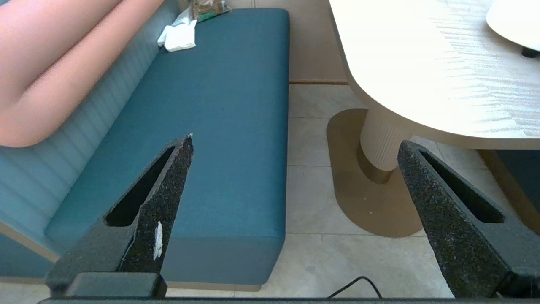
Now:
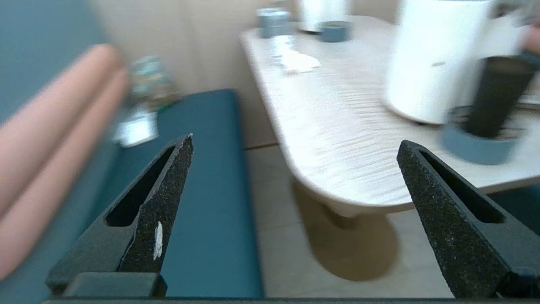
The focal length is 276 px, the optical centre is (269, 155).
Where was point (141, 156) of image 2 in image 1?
[178, 61]
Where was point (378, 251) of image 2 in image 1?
[406, 211]
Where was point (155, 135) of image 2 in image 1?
[193, 44]
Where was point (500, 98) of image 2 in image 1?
out of view
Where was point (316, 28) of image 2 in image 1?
out of view
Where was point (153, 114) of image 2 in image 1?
[194, 22]
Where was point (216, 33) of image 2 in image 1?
out of view
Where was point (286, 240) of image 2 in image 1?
[311, 180]
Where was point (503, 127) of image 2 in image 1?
out of view
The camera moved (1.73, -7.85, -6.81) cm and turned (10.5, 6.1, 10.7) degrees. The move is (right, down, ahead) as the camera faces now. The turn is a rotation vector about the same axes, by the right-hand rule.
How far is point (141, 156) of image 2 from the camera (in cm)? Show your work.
Same point in image 1: (178, 61)
Lens distortion: small
Without the rotation = (178, 61) rotated by (-10.5, -6.1, -10.7) degrees = (137, 133)
Disparity in y = 133 - 156 = -23 px
Pixels from centre = 133 - 155 = -22 px
Depth = (focal length * move down - pixels from centre * move ahead) / disparity = (276 * (-7.85) - (-22) * (-6.81)) / (-23) = (-2166.6 - 149.82) / (-23) = -2316.42 / (-23) = 100.7 cm
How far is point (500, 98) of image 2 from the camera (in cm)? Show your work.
Same point in image 1: out of view, so can't triangulate
Depth by eye ~ 42.1 cm
